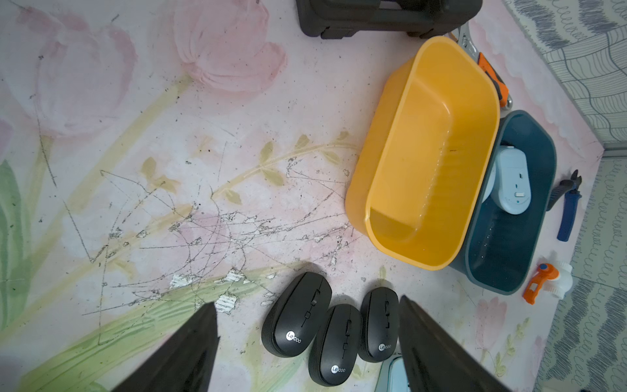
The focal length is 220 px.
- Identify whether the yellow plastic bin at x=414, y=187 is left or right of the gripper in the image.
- right
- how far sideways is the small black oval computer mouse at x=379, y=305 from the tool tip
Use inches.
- 3.8 inches right
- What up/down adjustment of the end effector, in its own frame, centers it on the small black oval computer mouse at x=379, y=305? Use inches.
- 7.0 inches down
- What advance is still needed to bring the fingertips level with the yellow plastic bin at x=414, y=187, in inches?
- approx. 9.3 inches
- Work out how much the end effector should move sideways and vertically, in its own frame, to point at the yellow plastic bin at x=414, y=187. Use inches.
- 6.2 inches right / 2.2 inches down
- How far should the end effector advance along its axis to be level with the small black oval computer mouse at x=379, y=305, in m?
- approx. 0.140 meters
